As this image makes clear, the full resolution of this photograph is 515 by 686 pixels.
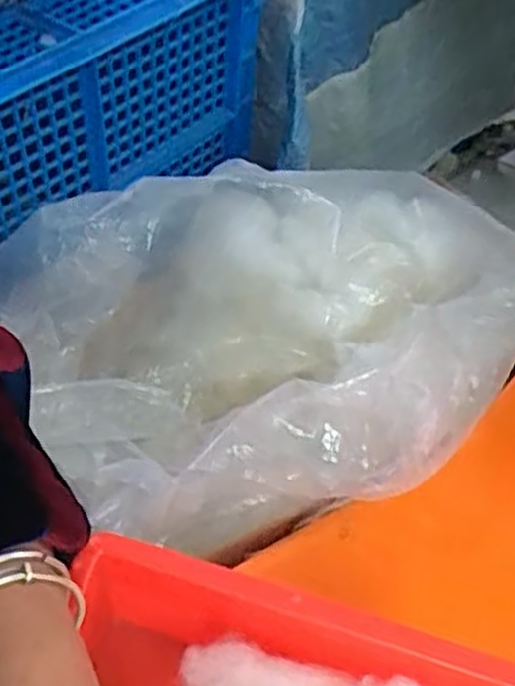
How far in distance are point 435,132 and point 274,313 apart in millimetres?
702

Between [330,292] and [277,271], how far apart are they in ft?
0.168

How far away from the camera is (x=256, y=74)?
80.7cm

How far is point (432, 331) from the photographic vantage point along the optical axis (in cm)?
63.8

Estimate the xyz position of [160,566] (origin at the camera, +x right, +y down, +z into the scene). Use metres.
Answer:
(-0.047, 0.108, 0.373)

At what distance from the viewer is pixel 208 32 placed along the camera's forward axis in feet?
2.348

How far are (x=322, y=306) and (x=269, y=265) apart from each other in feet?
0.197

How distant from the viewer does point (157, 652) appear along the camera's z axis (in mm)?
438

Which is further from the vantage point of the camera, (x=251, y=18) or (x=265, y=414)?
(x=251, y=18)

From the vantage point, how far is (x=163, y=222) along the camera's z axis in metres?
0.620

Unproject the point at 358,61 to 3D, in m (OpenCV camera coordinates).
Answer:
(0.105, -0.302, 0.862)

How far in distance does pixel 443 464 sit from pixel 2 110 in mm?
430

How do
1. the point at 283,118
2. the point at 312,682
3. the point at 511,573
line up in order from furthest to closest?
the point at 283,118, the point at 511,573, the point at 312,682

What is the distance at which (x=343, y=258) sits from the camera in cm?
71.1

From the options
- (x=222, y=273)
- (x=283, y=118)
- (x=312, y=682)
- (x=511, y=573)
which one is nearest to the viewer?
(x=312, y=682)

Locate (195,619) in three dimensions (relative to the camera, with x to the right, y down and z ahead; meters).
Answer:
(-0.033, 0.146, 0.411)

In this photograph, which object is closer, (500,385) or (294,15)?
(500,385)

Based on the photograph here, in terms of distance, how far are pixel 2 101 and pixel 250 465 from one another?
32.3 cm

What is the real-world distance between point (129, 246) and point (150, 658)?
30.7 cm

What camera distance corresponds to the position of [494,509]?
0.618 meters

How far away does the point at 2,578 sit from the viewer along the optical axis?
0.984 ft

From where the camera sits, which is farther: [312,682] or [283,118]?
[283,118]

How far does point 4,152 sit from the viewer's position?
0.602 meters
